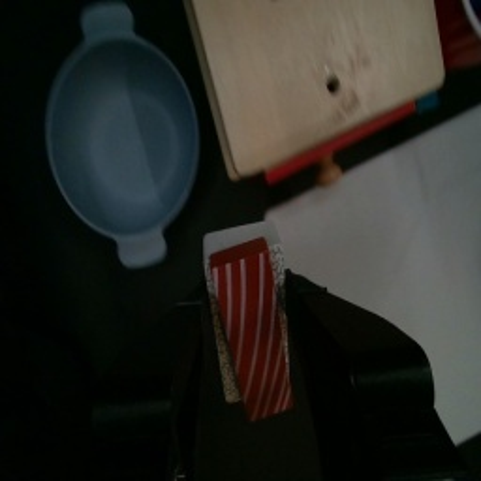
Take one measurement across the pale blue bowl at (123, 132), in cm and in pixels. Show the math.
True size ≈ 11.3 cm
Opposite edges: (46, 135), (198, 135)
Apparent size = 198 − 46 = 152 px
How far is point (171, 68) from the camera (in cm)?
23.5
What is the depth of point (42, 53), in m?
0.271
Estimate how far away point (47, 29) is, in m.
0.270
